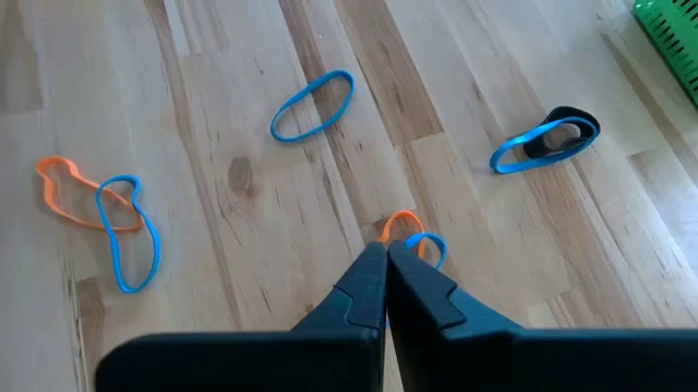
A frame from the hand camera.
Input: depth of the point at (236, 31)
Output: It's about 278 millimetres away.
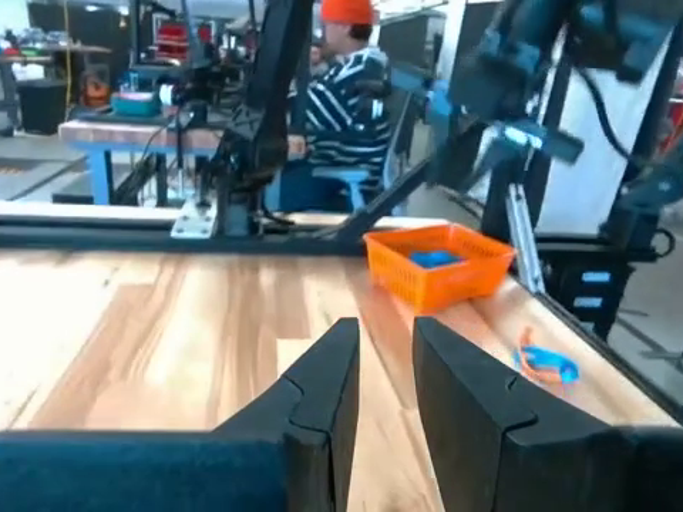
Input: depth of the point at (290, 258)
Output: It's about 608 millimetres away.
